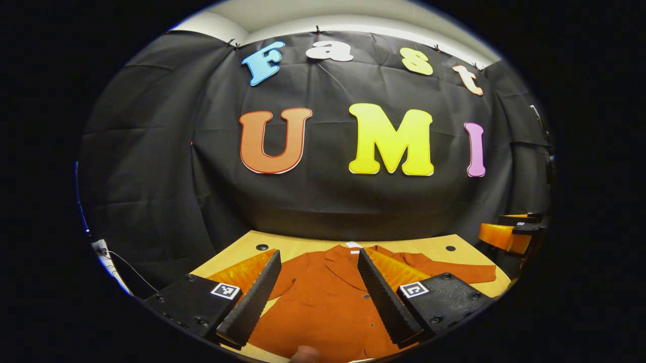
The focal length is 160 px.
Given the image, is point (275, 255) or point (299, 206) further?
point (299, 206)

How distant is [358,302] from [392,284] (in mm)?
343

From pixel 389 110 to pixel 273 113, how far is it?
454mm

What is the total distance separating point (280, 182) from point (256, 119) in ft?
1.024

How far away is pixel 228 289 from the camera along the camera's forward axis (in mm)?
61

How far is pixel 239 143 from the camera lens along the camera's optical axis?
58.0cm

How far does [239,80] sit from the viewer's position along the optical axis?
1.797ft

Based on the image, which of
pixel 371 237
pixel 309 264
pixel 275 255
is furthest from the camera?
pixel 371 237

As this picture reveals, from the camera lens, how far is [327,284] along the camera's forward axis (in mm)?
379

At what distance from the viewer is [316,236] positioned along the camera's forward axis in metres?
0.670

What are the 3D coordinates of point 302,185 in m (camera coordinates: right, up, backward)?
(-0.068, 0.000, -0.591)

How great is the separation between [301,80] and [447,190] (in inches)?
32.01

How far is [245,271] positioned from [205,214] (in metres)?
0.699

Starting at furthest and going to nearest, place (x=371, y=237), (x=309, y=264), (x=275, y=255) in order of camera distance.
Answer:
1. (x=371, y=237)
2. (x=309, y=264)
3. (x=275, y=255)

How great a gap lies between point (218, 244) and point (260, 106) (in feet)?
2.502

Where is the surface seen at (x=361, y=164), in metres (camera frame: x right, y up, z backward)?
(0.144, 0.087, -0.548)

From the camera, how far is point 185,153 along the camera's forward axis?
19.80 inches

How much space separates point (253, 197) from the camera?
0.618 metres

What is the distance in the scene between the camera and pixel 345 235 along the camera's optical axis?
0.648 metres

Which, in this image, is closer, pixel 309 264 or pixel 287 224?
pixel 309 264

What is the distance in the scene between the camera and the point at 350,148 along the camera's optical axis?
0.548 m

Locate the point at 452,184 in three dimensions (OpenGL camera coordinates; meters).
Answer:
(0.541, 0.005, -0.497)

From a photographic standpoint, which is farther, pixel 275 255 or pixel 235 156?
pixel 235 156
